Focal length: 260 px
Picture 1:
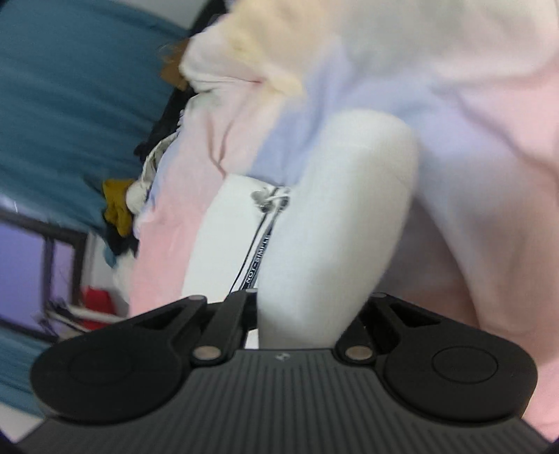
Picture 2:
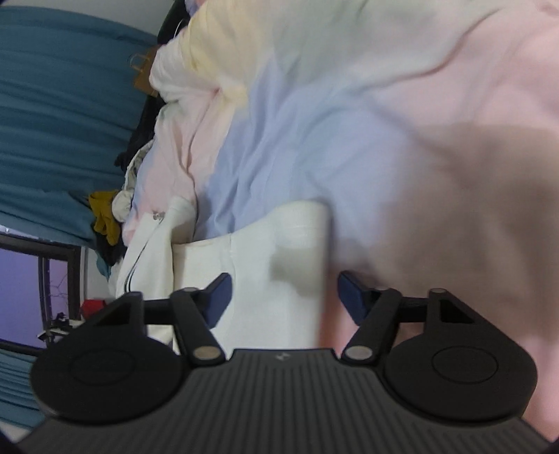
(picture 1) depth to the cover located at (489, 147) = 102mm
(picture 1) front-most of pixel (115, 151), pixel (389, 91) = pixel (389, 91)
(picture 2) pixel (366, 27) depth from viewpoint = 130mm
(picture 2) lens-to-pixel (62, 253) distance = 1210mm
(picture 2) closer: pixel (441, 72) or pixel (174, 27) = pixel (441, 72)
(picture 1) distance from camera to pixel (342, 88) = 188mm
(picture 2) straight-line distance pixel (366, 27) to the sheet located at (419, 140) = 87mm
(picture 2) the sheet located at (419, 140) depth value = 124mm
